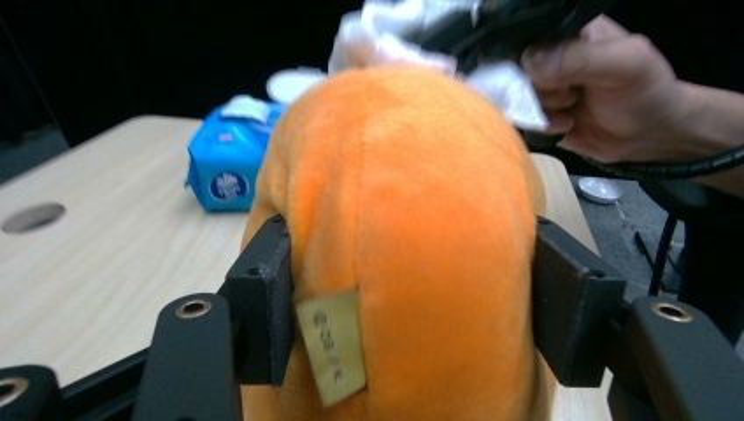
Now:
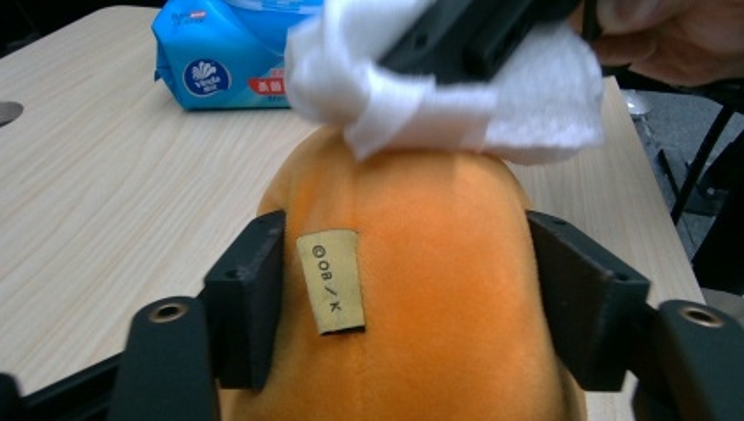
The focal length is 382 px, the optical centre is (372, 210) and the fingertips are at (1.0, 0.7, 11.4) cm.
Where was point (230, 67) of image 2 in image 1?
[249, 179]
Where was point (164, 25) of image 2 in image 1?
[197, 145]
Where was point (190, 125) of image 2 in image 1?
[211, 224]
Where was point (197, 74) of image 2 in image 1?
[221, 183]
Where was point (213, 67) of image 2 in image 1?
[235, 178]
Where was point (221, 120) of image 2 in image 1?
[238, 219]
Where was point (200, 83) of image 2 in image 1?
[223, 190]
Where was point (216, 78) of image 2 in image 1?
[237, 187]
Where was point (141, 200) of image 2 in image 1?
[169, 293]
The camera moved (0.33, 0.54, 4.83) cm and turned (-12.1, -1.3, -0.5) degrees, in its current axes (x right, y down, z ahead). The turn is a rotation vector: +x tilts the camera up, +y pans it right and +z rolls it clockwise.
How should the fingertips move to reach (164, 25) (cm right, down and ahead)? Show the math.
Match in image 1: (197, 145)
Lens distortion: small
Without the rotation = (197, 145) rotated by (12.1, 1.3, 0.5) degrees = (198, 57)
Disparity in x = 198 - 164 = 34 px
Pixels from centre = 198 - 372 = -174 px
Depth = (focal length * move right - pixels from centre * move ahead) / disparity = (382 * 0.33 - (-174) * 4.83) / 34 = (126.06 - (-840.42)) / 34 = 966.48 / 34 = 28.4 cm
Right of the camera ~ -15.6 cm
Down from the camera ~ -14.0 cm
From the fingertips = (right, down, depth) - fingertips = (-15.6, -14.0, 28.4) - (1.0, 0.7, 11.4) = (-16.6, -14.7, 17.0) cm
Between the fingers? no
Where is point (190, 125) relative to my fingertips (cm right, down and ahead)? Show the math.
Match in image 1: (211, 224)
Lens distortion: small
Without the rotation = (211, 224) rotated by (12.1, 1.3, 0.5) degrees = (219, 141)
Disparity in x = 219 - 190 = 29 px
Pixels from centre = 219 - 372 = -153 px
Depth = (focal length * move right - pixels from centre * move ahead) / disparity = (382 * 0.33 - (-153) * 4.83) / 29 = (126.06 - (-738.99)) / 29 = 865.05 / 29 = 29.8 cm
Right of the camera = (x - centre x) * depth / focal length = (190 - 372) * 29.8 / 382 = -14.2 cm
Down from the camera = (y - centre y) * depth / focal length = (125 - 210) * 29.8 / 382 = -6.6 cm
From the fingertips = (right, down, depth) - fingertips = (-14.2, -6.6, 29.8) - (1.0, 0.7, 11.4) = (-15.2, -7.3, 18.4) cm
Between the fingers? no
